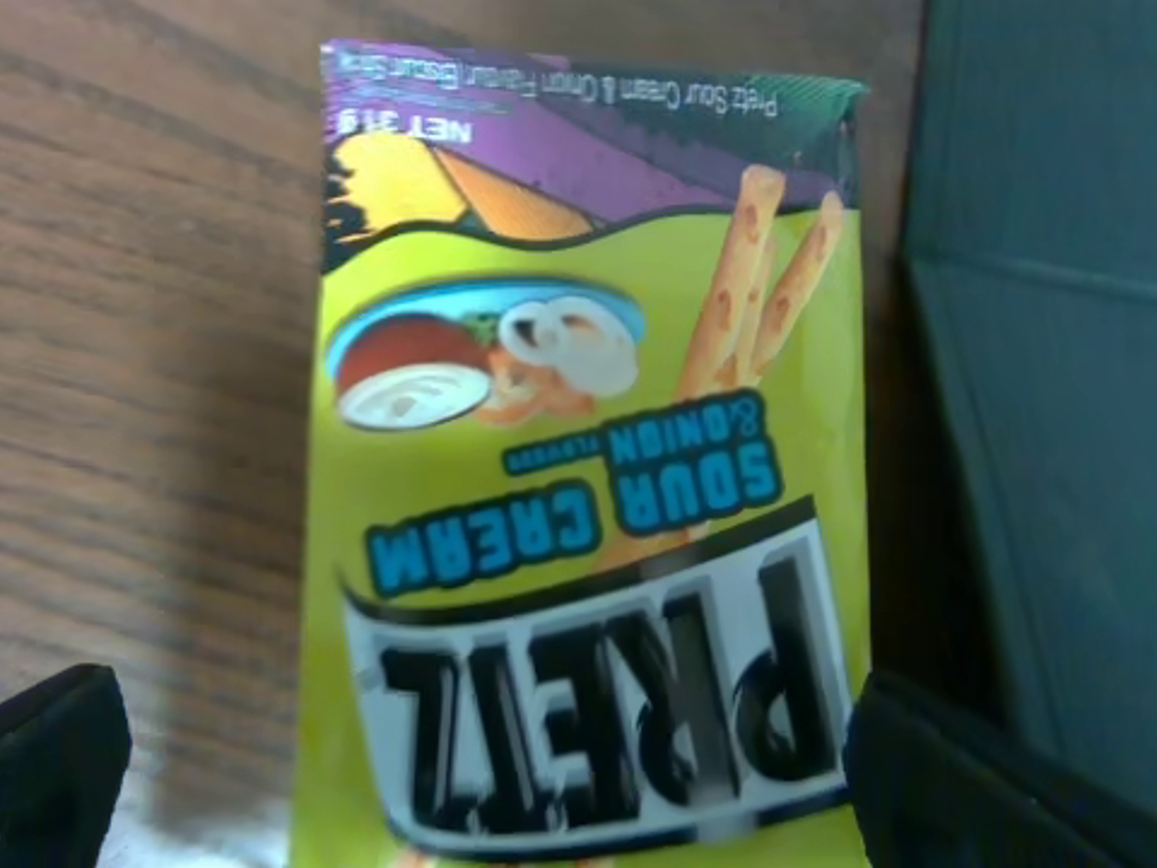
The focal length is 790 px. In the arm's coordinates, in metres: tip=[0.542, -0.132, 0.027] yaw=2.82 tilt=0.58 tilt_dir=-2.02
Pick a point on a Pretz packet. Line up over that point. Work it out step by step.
Pretz packet: at (589, 654)
Going straight down, the gripper lands at: (473, 712)
Error right in the picture ≈ 0.015 m
Error up in the picture ≈ 0.007 m
Picture right, in the arm's axes = (cos(yaw), sin(yaw)) = (cos(2.82), sin(2.82)) = (-0.949, 0.316)
Picture up, in the arm's axes = (-sin(yaw), cos(yaw)) = (-0.316, -0.949)
Move = error right × picture right + error up × picture up = 0.015 × (-0.949, 0.316) + 0.007 × (-0.316, -0.949) = (-0.016, -0.002) m
Goal = tip + move = (0.542, -0.132) + (-0.016, -0.002) = (0.526, -0.134) m
Length of the move = √((-0.016)² + (-0.002)²) = 0.016 m
Lined up already (within 0.02 m)? 0.016 < 0.02, so yes
